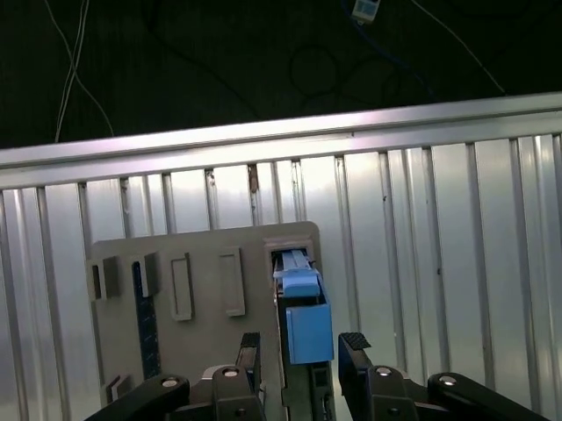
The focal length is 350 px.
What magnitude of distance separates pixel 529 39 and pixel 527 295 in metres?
1.207

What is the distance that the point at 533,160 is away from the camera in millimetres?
314

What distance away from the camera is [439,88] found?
1145 mm

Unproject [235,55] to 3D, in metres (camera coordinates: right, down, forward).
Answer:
(-0.142, -0.525, 1.148)

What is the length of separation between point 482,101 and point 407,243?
0.476 feet

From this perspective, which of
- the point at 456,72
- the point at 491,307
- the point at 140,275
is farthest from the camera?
the point at 456,72

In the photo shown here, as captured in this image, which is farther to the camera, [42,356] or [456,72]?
[456,72]

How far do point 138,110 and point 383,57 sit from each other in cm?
83.5

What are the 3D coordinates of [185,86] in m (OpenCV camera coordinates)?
(-0.310, -0.427, 1.158)

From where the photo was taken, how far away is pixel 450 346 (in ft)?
1.045

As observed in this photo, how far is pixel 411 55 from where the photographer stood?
3.739ft

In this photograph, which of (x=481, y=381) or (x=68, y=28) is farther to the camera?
(x=68, y=28)

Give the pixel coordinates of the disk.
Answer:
[304, 320]

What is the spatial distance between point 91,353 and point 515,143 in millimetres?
439

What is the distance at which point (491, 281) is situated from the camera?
1.041 ft

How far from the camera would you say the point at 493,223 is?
317 millimetres

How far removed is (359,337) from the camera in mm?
149

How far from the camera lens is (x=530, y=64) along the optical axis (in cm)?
114.0
